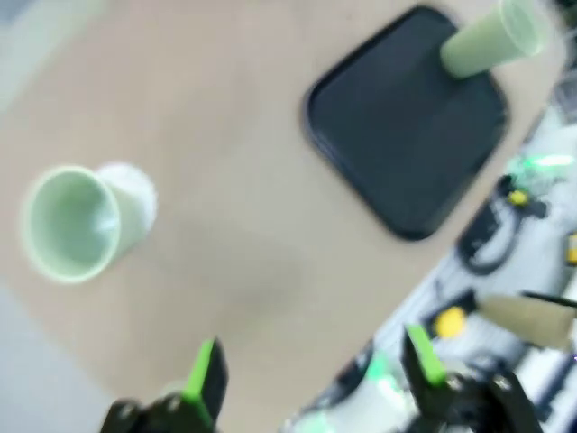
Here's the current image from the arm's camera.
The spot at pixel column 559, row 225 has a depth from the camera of 732 mm.
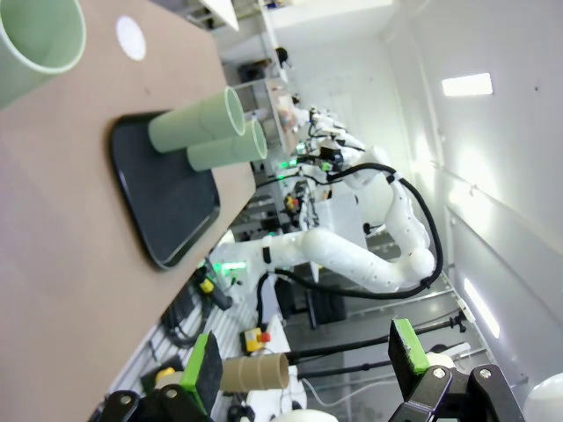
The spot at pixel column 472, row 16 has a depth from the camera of 2104 mm.
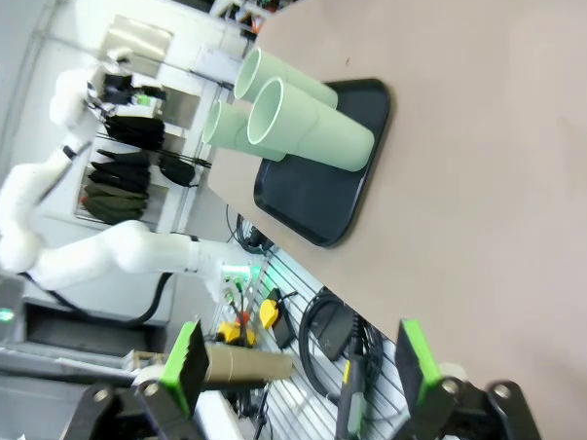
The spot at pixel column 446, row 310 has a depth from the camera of 327 mm.
